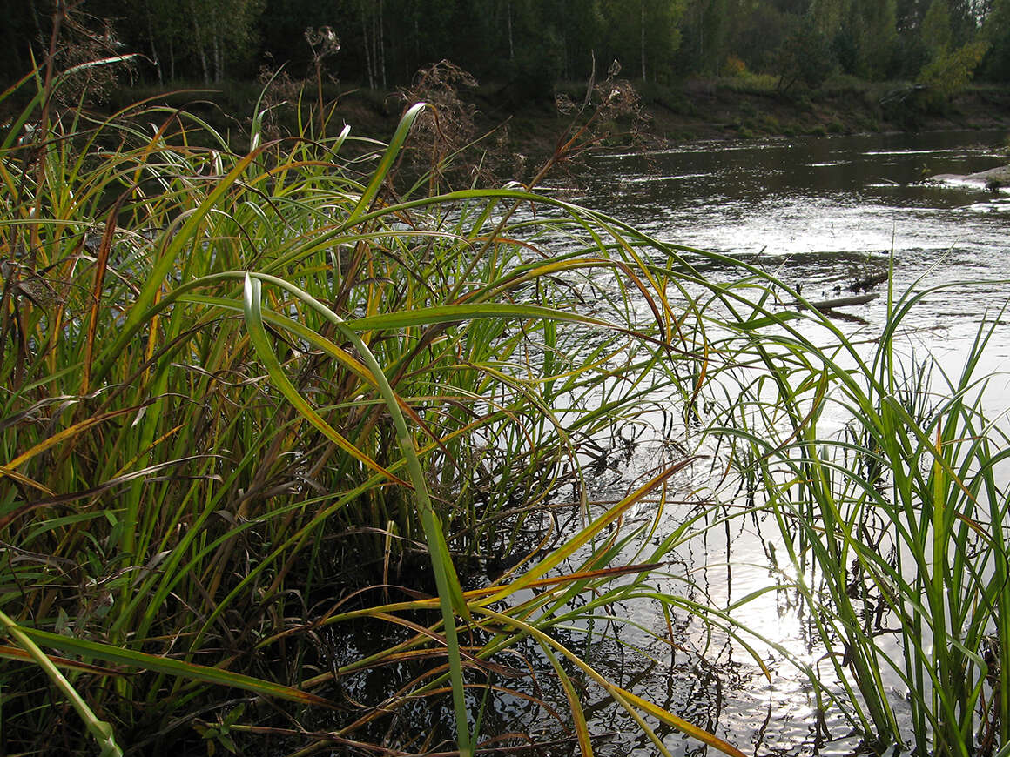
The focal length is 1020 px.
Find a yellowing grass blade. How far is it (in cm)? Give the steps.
Location: (171, 666)
Opposite edges: (20, 627), (334, 706)
Span in pixels = √((334 − 20)² + (706 − 627)²) = 324 px
Real span ≈ 33.1 cm
Depth = focal length × real span / span in pixels = 1020 × 33.1 / 324 = 104.2 cm
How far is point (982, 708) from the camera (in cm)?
142.4
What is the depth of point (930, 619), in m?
1.375
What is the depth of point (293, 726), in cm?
141.4
